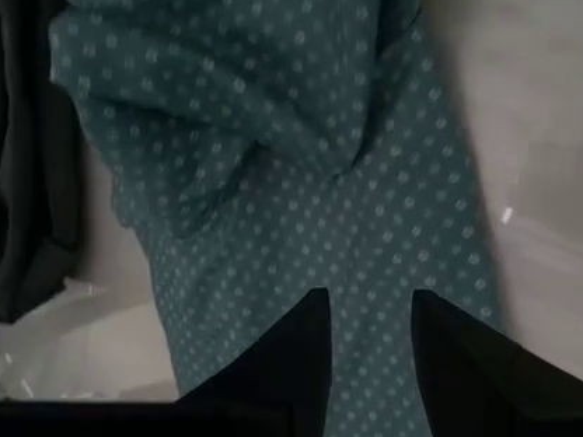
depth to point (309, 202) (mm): 212
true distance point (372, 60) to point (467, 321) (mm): 118
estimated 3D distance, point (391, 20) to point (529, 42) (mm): 50
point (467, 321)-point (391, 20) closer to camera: point (467, 321)
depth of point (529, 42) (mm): 145
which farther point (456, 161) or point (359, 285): point (359, 285)
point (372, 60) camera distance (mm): 170
